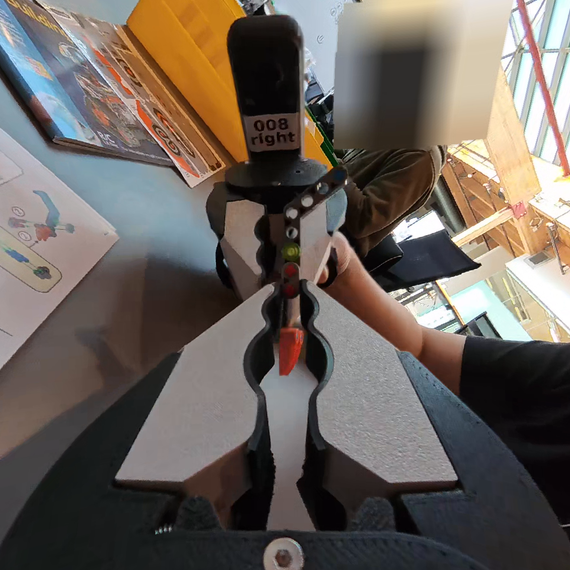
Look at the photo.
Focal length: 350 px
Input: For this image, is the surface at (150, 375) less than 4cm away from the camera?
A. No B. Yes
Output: A. No
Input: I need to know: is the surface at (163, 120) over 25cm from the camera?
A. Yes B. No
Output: A. Yes
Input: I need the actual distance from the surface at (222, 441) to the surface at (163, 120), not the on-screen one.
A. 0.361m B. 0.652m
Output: A. 0.361m
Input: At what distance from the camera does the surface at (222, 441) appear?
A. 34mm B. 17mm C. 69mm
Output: C. 69mm
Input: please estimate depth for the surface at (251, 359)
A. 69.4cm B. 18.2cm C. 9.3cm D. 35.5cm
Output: C. 9.3cm
